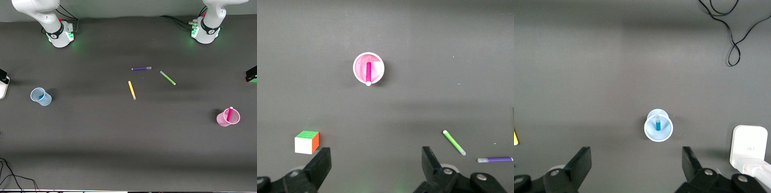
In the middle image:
[request] Is the colour cube at (307,141)'s width bigger than 2 inches? (yes/no)
[reply] Yes
